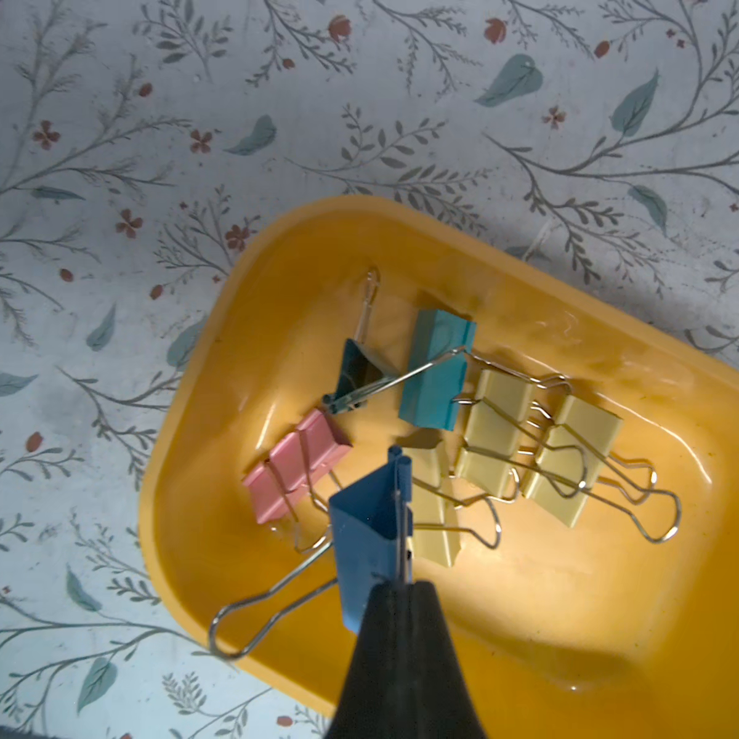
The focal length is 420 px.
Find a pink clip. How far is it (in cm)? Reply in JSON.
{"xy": [317, 444], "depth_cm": 19.5}
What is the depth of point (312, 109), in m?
0.210
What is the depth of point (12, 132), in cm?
21.8
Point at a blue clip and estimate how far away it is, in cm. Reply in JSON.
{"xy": [444, 332], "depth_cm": 18.8}
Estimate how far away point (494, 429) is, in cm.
19.1
